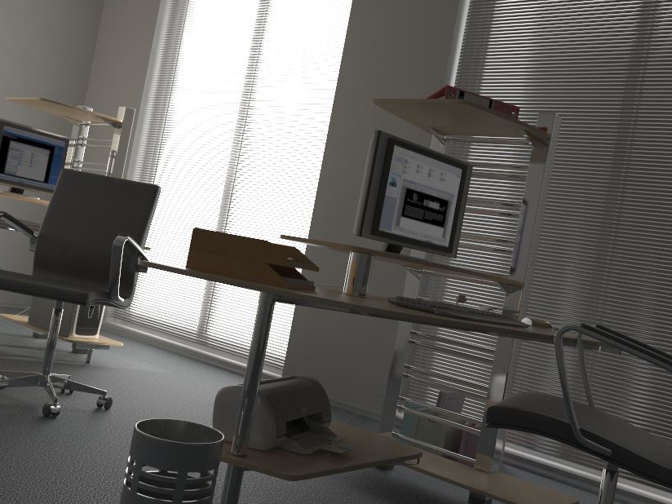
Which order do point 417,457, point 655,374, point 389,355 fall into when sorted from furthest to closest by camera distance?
1. point 389,355
2. point 655,374
3. point 417,457

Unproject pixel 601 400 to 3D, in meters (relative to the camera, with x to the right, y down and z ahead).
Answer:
(1.28, 0.72, 3.46)

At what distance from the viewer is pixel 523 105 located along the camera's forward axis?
3920 millimetres

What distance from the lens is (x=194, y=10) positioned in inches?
225

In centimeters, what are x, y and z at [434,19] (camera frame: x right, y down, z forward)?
(58, -137, 426)

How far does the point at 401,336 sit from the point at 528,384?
972mm

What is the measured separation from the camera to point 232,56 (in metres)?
5.43

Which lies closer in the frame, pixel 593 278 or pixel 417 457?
pixel 417 457

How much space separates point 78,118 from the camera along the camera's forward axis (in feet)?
15.5

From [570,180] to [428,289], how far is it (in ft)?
3.26

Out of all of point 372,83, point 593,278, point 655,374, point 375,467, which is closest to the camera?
point 375,467

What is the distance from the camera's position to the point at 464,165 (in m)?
2.78

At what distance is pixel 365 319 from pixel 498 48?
67.9 inches

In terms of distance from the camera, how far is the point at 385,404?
3112 mm

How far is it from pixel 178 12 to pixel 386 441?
4.58 meters

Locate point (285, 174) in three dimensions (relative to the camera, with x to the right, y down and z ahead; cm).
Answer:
(-35, -54, 507)

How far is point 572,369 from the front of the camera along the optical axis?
3564mm

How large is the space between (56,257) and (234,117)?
93.7 inches

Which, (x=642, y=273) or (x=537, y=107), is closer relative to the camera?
(x=642, y=273)

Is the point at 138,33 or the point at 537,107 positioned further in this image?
the point at 138,33

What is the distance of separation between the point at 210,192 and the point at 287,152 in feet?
2.96

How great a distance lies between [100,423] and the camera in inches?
119

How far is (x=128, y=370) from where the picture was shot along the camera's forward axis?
4.26m
